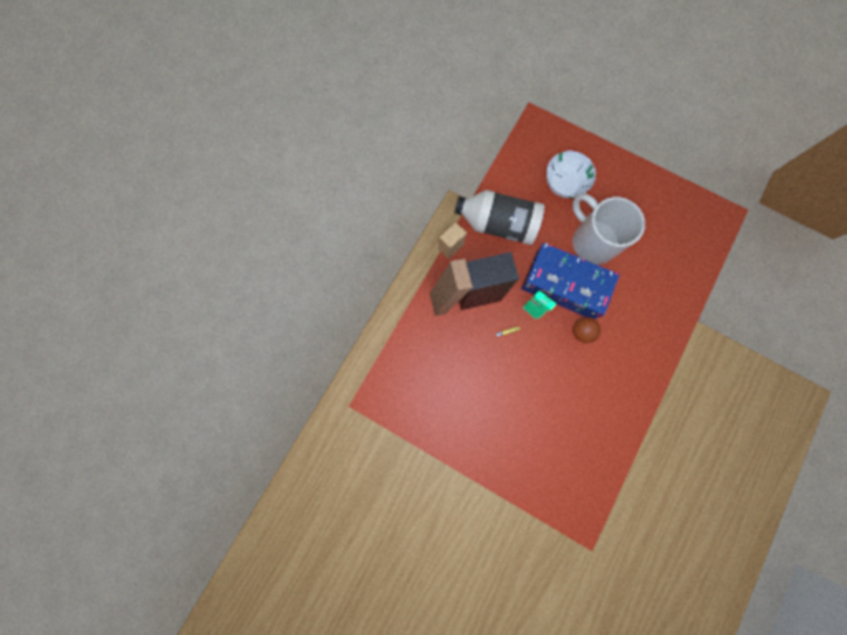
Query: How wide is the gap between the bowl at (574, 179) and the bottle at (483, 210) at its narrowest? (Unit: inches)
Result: Around 1.5 inches
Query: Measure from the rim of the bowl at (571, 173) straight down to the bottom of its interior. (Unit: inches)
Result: Around 1.3 inches
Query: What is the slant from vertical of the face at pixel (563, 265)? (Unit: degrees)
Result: Around 90°
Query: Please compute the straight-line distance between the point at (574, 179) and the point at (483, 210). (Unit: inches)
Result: Around 7.9 inches
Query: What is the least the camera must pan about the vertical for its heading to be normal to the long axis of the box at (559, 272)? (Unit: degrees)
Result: Around 24°
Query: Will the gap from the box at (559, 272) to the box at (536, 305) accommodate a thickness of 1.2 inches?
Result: No
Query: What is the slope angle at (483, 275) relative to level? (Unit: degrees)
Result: Around 0°
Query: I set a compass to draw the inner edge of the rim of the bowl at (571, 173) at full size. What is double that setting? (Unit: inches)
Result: Around 3.1 inches
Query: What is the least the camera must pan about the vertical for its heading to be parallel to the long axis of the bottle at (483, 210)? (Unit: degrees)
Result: Around 74°
